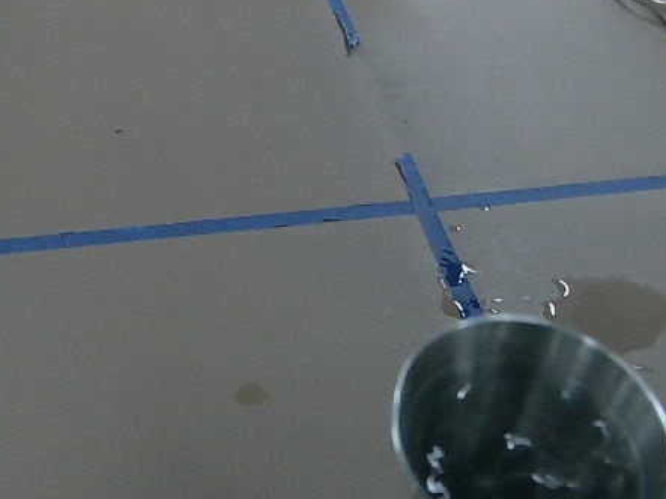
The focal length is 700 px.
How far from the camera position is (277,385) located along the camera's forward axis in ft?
0.858

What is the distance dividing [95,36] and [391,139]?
0.674 ft

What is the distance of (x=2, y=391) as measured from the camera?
0.838 feet

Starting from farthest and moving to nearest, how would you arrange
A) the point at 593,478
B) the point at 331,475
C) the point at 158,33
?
the point at 158,33, the point at 331,475, the point at 593,478

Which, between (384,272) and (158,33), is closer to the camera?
(384,272)

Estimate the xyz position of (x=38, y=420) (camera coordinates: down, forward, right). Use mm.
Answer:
(61, 247, -105)

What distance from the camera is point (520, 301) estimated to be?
298 mm

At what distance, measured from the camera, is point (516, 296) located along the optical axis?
29.9cm

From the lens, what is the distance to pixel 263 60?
0.434 meters

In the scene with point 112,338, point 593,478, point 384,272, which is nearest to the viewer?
point 593,478

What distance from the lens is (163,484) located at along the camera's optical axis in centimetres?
23.1

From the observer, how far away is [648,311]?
0.973 ft

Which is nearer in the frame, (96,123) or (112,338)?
(112,338)

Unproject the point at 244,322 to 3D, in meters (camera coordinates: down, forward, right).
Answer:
(0.030, 0.284, -0.036)

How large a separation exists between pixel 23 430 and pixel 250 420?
0.259 ft

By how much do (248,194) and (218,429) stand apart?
0.131 meters

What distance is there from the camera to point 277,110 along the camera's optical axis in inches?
15.62

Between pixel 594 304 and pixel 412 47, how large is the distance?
0.747ft

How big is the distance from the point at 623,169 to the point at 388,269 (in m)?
0.153

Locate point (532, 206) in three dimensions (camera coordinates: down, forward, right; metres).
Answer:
(-0.021, 0.345, 0.099)

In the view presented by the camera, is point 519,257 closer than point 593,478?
No

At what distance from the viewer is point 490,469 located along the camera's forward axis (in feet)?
0.558

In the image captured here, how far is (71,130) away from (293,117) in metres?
0.117
